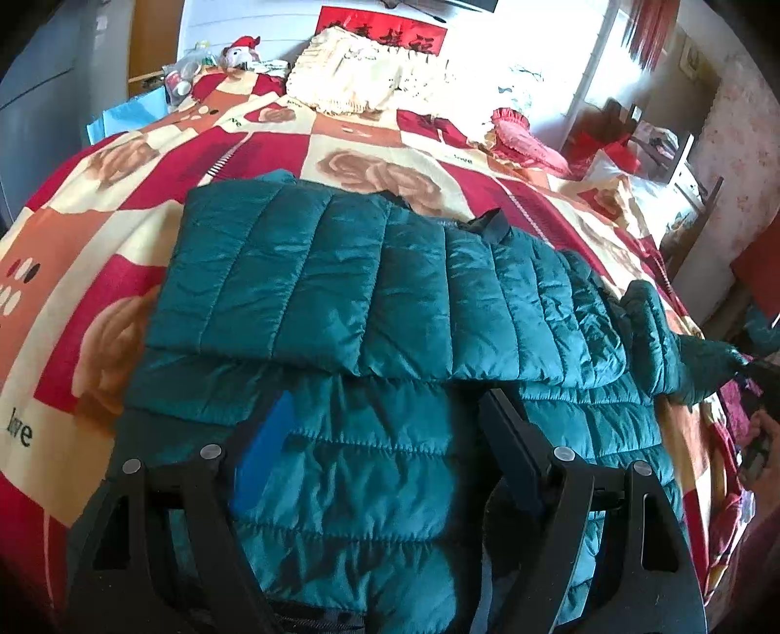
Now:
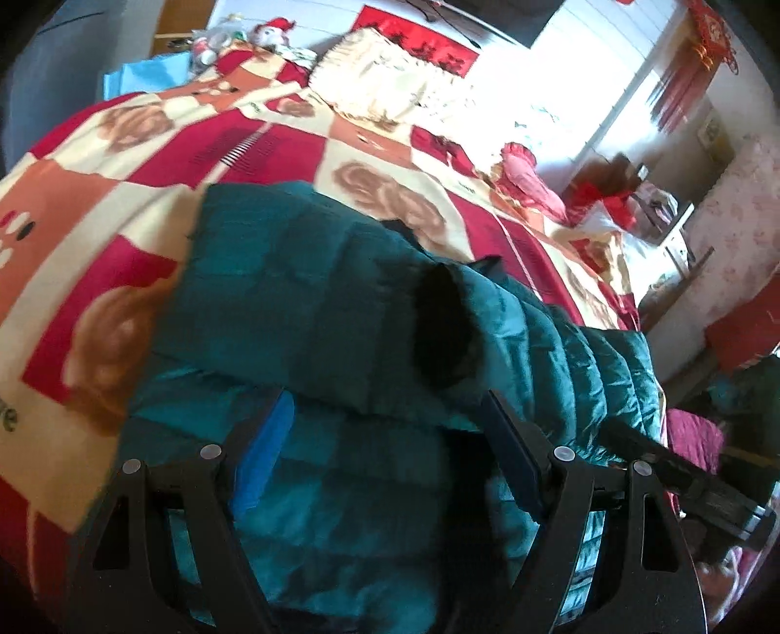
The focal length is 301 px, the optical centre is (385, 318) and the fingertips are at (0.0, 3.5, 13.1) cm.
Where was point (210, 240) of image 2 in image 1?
[189, 234]
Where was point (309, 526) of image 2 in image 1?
[301, 505]
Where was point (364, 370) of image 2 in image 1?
[353, 332]
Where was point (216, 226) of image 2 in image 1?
[194, 220]
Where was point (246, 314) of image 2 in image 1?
[228, 294]
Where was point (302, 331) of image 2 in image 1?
[284, 302]
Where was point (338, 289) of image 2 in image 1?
[319, 257]
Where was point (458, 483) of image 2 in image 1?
[476, 444]
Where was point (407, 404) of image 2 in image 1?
[404, 361]
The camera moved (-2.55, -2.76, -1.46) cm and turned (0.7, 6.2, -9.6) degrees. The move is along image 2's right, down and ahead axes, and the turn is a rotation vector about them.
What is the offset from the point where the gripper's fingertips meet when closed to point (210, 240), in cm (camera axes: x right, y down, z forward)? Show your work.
Match in image 1: (189, 234)
Lens distortion: too large to triangulate
Depth by eye ≈ 18.2 cm
Right of the camera ≈ -12.4 cm
Down from the camera ≈ -5.6 cm
Offset = (right, down, depth) - fingertips = (-12.4, -5.6, 18.2) - (0.0, 3.5, 13.1) = (-12.4, -9.1, 5.1) cm
Would closing now pinch that exact spot? no
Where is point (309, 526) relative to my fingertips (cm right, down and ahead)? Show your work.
Match in image 1: (301, 505)
Lens distortion: large, but it has little effect on this depth
Without the rotation = (301, 505) rotated by (-0.7, -6.2, 9.6) degrees = (232, 498)
Shift in x = 232 - 309 = -77 px
Pixels from centre = 232 - 385 = -153 px
Depth = (focal length * move right - pixels from centre * move ahead) / shift = (301 * (-2.55) - (-153) * (-1.46)) / (-77) = (-767.55 - 223.38) / (-77) = -990.93 / (-77) = 12.9 cm
Right of the camera ≈ -4.1 cm
Down from the camera ≈ 11.1 cm
Offset = (right, down, depth) - fingertips = (-4.1, 11.1, 12.9) - (0.0, 3.5, 13.1) = (-4.1, 7.6, -0.2) cm
Would closing now pinch that exact spot? no
